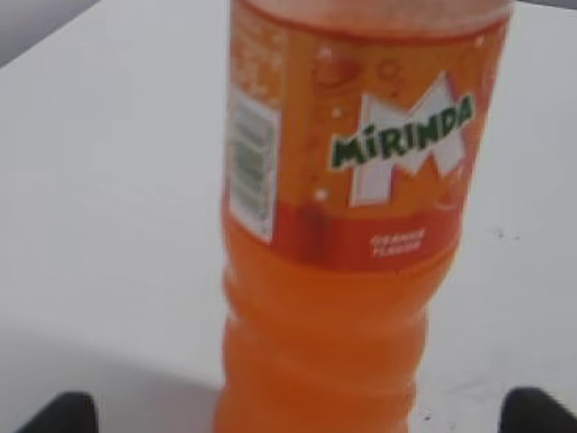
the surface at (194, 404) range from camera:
22.7cm.
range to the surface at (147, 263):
27.6cm.
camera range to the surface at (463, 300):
27.1cm.
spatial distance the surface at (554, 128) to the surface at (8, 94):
26.5cm.
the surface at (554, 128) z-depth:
37.7cm.
